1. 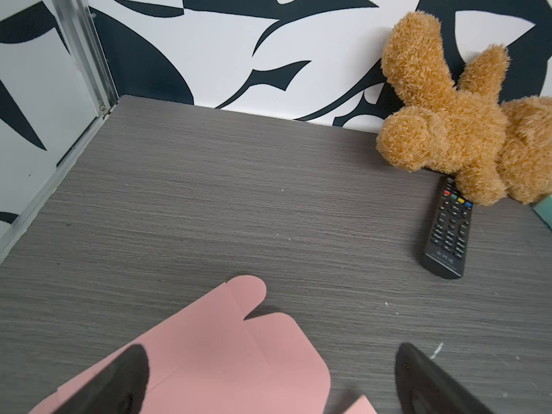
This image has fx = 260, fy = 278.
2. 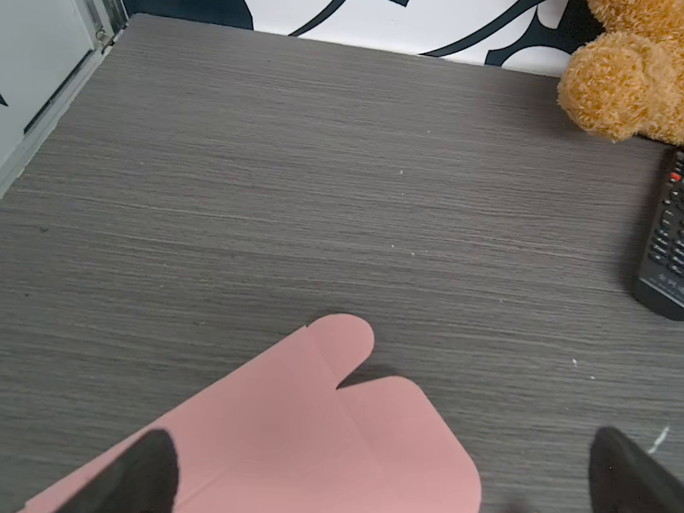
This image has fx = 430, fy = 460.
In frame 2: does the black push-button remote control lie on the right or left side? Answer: Right.
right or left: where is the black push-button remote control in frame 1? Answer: Right.
